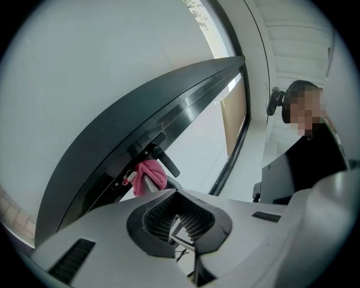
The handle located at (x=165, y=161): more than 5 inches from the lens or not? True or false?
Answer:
true
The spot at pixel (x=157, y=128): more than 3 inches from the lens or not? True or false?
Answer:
true
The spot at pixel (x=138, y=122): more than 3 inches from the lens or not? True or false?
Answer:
true
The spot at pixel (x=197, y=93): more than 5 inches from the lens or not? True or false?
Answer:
true
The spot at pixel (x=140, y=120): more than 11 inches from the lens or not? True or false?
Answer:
false
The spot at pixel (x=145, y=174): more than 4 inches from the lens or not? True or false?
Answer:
true
